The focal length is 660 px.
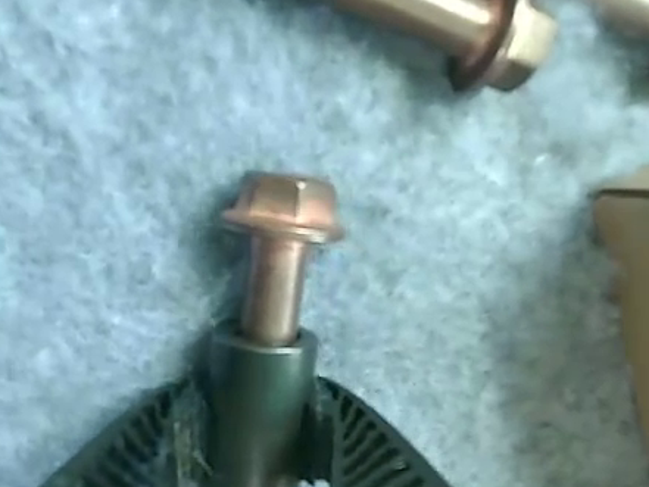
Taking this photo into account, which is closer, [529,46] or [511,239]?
[529,46]

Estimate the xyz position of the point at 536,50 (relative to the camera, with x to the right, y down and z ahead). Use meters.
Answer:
(0.033, -0.030, 0.109)

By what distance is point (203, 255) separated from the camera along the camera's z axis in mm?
112

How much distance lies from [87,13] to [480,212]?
0.076 metres

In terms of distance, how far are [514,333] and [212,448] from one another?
0.064 metres

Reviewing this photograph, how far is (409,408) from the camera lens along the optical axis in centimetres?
13.0

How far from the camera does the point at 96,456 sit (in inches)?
3.69

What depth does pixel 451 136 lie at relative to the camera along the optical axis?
0.401 feet

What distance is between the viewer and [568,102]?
0.128m

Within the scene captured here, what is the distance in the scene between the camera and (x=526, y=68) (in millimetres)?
109

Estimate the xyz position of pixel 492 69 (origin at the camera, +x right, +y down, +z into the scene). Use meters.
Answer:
(0.027, -0.027, 0.109)

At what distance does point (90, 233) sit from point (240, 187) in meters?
0.026

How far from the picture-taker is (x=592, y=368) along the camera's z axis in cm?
14.0

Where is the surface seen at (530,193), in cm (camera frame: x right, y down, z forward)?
(3.9, -0.9, 12.9)

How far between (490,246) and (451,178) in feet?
0.052

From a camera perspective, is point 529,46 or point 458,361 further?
point 458,361

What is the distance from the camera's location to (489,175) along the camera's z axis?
12.6 cm

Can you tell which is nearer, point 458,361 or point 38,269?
point 38,269

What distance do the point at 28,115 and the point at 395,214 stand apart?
63 mm

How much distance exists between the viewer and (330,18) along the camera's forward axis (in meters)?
0.112

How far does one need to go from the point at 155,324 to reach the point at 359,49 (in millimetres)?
58
